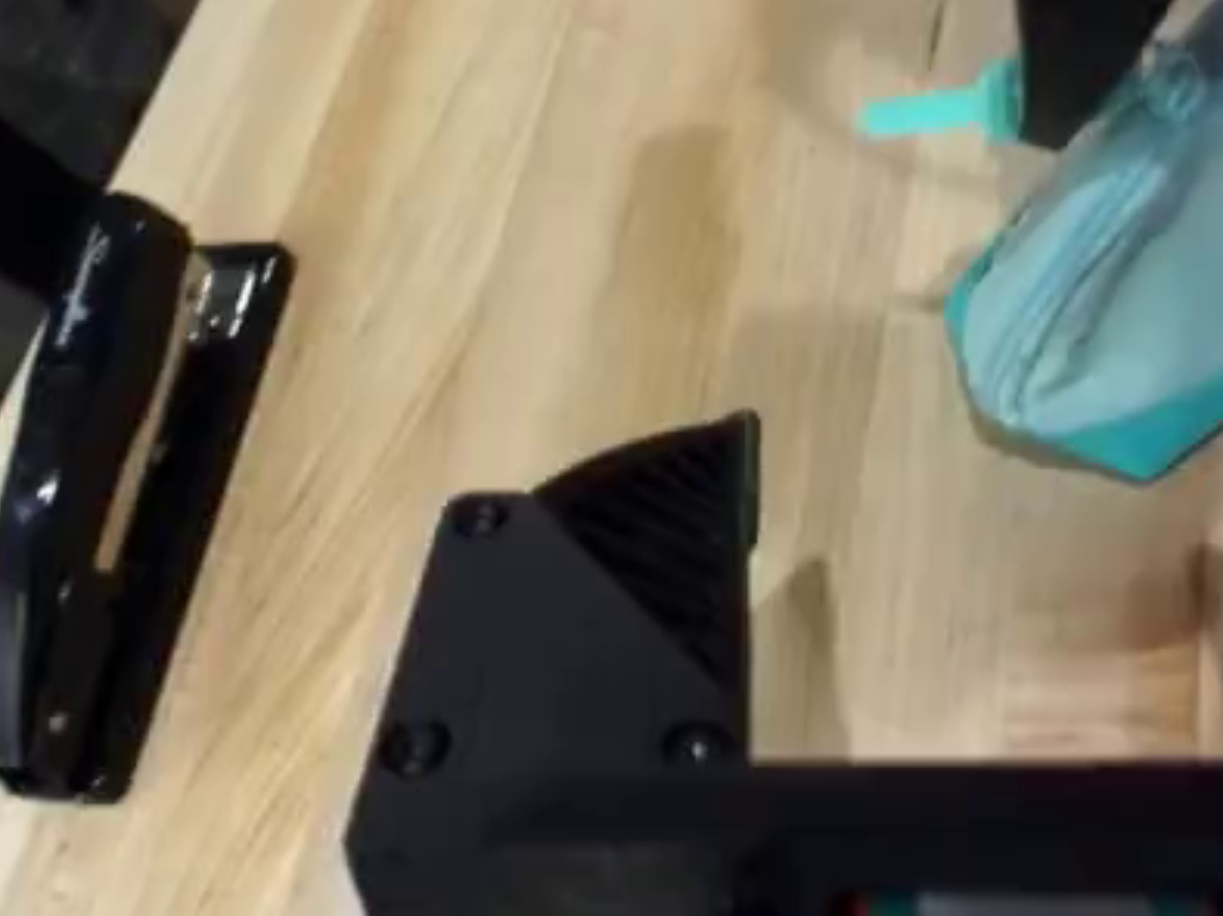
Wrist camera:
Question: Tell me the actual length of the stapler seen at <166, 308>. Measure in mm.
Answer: ~171 millimeters

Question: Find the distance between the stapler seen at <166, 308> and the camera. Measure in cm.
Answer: ~35.8 centimeters

